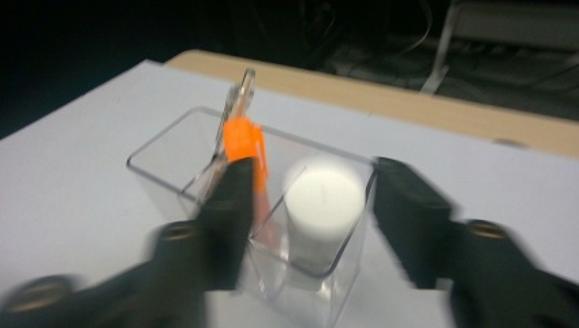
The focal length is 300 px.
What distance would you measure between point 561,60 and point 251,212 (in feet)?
6.850

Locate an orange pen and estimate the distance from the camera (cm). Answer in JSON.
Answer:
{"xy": [246, 144], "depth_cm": 14.6}

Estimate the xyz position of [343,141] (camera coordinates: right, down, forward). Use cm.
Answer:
(5.8, -2.3, 31.5)

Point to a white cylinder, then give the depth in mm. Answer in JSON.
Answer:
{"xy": [322, 211], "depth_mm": 121}

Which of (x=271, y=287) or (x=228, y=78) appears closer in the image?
(x=271, y=287)

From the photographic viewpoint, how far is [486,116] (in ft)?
1.158

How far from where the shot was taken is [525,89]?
4.534 ft

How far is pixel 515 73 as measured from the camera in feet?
4.863

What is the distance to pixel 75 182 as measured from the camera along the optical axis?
308mm

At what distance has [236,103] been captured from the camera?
0.535 feet

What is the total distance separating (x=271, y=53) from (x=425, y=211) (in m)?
1.453

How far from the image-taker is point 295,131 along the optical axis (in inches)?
13.17

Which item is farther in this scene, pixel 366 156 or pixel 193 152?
pixel 366 156

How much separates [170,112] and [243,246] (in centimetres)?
35.0

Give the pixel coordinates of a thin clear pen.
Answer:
(235,103)

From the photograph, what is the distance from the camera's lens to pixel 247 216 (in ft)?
0.266

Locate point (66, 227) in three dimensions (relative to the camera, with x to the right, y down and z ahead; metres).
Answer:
(-0.201, 0.058, 0.266)

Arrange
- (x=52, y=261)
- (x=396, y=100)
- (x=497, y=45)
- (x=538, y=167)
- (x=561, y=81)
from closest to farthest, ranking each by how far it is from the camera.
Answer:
1. (x=52, y=261)
2. (x=538, y=167)
3. (x=396, y=100)
4. (x=561, y=81)
5. (x=497, y=45)

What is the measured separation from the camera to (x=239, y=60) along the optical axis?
52.1 cm

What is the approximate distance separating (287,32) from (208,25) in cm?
36.3
